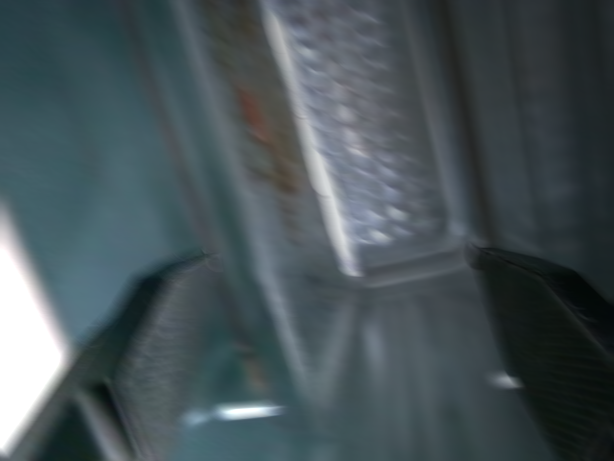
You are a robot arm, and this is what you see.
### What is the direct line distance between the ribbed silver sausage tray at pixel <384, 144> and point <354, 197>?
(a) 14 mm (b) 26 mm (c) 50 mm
c

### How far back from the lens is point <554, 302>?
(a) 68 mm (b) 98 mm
a

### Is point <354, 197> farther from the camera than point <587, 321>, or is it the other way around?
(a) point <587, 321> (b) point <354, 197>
b

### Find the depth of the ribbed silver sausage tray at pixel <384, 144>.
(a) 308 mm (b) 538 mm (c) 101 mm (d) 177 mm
a

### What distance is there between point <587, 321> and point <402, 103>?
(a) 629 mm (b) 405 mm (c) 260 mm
c

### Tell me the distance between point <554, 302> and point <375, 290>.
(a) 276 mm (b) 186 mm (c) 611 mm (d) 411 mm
a

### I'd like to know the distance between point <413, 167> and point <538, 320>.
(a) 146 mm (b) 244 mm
b

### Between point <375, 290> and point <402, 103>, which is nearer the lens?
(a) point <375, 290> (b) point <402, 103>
b

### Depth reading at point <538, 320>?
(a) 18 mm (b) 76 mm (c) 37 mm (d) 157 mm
b

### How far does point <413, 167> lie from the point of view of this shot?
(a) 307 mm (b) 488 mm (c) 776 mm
a

